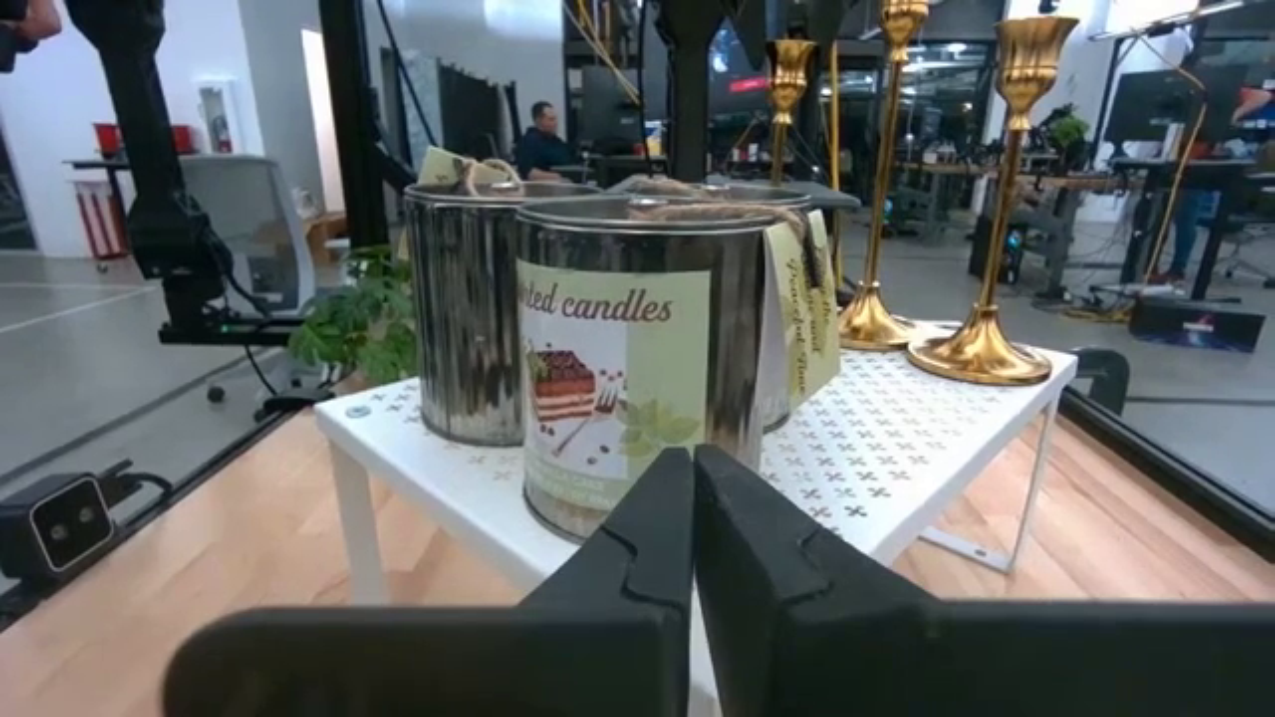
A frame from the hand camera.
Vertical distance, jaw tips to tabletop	197 millimeters.
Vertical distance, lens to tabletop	252 millimeters.
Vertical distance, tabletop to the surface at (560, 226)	229 millimeters.
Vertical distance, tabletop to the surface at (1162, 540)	0 millimeters.
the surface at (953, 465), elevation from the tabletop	139 millimeters.
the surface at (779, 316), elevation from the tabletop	206 millimeters.
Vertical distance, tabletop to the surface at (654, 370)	195 millimeters.
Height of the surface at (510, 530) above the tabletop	141 millimeters.
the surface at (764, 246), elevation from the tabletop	224 millimeters.
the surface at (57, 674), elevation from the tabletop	0 millimeters.
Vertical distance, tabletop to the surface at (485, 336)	183 millimeters.
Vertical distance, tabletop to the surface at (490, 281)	202 millimeters.
